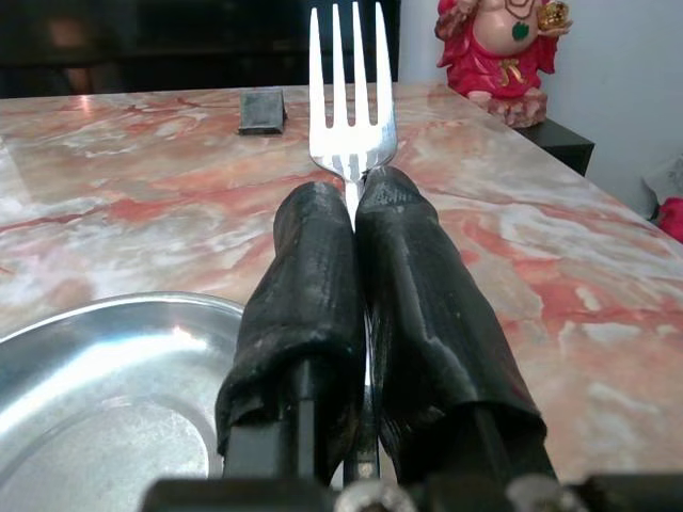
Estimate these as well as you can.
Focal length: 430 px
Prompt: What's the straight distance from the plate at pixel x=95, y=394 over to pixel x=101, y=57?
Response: The plate at pixel x=95, y=394 and pixel x=101, y=57 sit about 105.1 cm from each other.

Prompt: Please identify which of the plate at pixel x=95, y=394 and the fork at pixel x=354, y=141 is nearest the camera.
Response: In the comparison between the plate at pixel x=95, y=394 and the fork at pixel x=354, y=141, the closer to the camera is the fork.

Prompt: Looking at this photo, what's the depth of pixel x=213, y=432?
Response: In this image, the depth of pixel x=213, y=432 is roughly 19.2 cm.

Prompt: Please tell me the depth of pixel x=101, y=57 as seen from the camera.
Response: Pixel x=101, y=57 lies at roughly 100.0 cm from the camera.

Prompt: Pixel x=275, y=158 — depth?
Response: The range from the camera to pixel x=275, y=158 is 48.3 cm.

